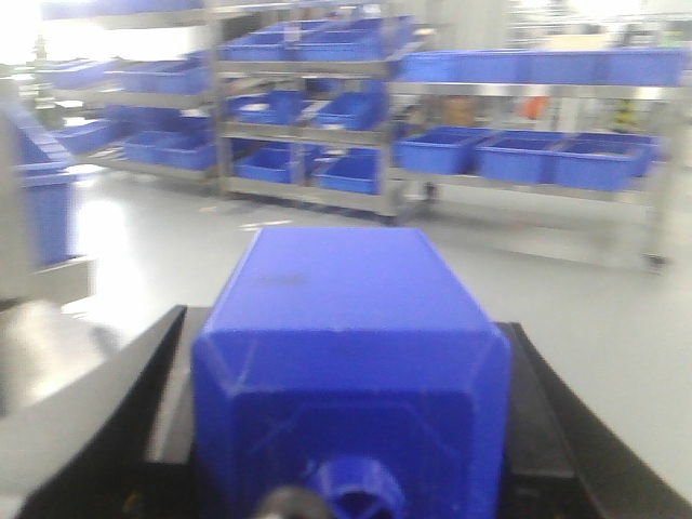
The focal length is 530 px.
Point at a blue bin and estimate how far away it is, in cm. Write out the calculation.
Position in the image: (359, 388)
Endpoints: (193, 373), (508, 373)
Size in pixels = 508 − 193 = 315 px
Actual size ≈ 4.7 cm
Distance = focal length × actual size ÷ size in pixels = 530 × 4.7 ÷ 315 = 7.9 cm
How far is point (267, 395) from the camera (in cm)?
7.4
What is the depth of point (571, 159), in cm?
250.7
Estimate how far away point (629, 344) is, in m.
1.945
